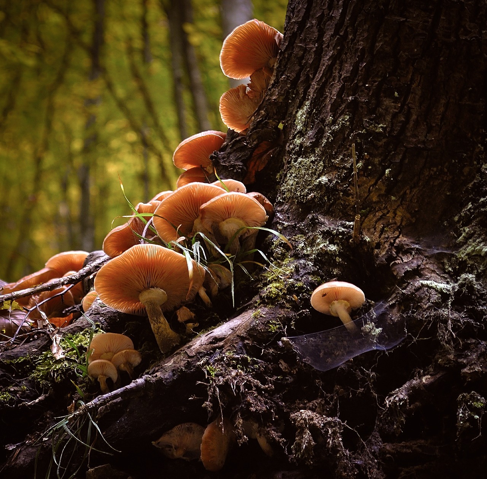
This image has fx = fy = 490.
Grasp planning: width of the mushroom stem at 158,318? approx. 0.011 m
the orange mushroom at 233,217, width approx. 0.047 m
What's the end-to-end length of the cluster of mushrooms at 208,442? approx. 0.068 m
